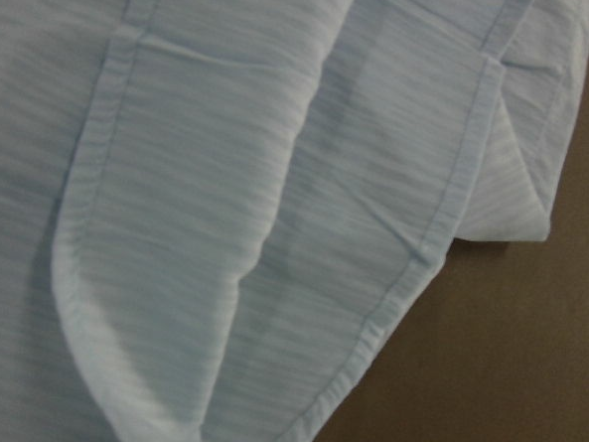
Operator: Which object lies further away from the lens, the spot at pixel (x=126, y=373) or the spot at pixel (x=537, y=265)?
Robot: spot at pixel (x=537, y=265)
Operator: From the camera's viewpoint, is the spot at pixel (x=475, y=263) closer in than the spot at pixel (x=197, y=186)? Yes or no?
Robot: No
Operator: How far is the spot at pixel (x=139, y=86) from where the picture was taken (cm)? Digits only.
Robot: 14.4
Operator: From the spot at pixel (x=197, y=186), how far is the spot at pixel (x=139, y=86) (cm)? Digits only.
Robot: 3.6
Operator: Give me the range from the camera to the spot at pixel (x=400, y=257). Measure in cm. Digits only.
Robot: 16.4
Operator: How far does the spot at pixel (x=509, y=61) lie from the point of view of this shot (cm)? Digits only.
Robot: 18.0
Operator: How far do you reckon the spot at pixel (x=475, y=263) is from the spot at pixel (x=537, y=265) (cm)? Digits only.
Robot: 3.0
